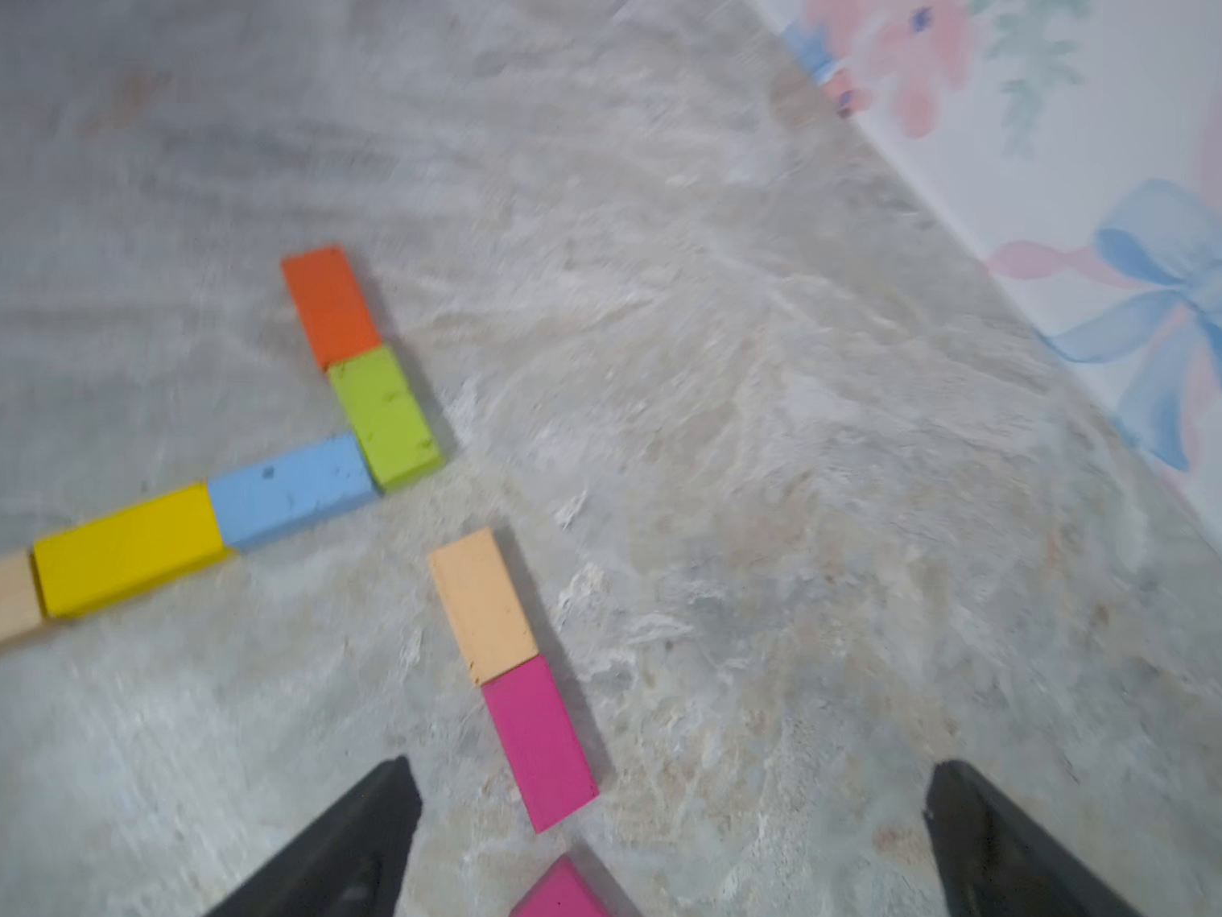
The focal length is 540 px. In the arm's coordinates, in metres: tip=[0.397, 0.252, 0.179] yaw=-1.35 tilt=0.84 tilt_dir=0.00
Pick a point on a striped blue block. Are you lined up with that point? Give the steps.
Striped blue block: at (311, 485)
Going straight down, the gripper lands at: (599, 733)
Offset right in the picture ≈ -0.134 m
Offset up in the picture ≈ 0.096 m
Picture right, in the arm's axes = (cos(yaw), sin(yaw)) = (cos(-1.35), sin(-1.35)) = (0.219, -0.976)
Picture up, in the arm's axes = (-sin(yaw), cos(yaw)) = (0.976, 0.219)
Move = offset right · picture right + offset up · picture up = -0.134 · (0.219, -0.976) + 0.096 · (0.976, 0.219) = (0.064, 0.152) m
Goal = tip + move = (0.397, 0.252) + (0.064, 0.152) = (0.461, 0.404) m
Length of the move = √(0.064² + 0.152²) = 0.165 m
Lined up (within 0.02 m)? 0.165 ≥ 0.02, so no
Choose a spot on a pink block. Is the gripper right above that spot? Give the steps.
Pink block: at (542, 746)
Going straight down, the gripper lands at: (599, 733)
Offset right in the picture ≈ -0.026 m
Offset up in the picture ≈ -0.005 m
Picture right, in the arm's axes = (cos(yaw), sin(yaw)) = (cos(-1.35), sin(-1.35)) = (0.219, -0.976)
Picture up, in the arm's axes = (-sin(yaw), cos(yaw)) = (0.976, 0.219)
Move = offset right · picture right + offset up · picture up = -0.026 · (0.219, -0.976) + (-0.005) · (0.976, 0.219) = (-0.011, 0.024) m
Goal = tip + move = (0.397, 0.252) + (-0.011, 0.024) = (0.386, 0.276) m
Length of the move = √((-0.011)² + 0.024²) = 0.026 m
Lined up (within 0.02 m)? 0.026 ≥ 0.02, so no
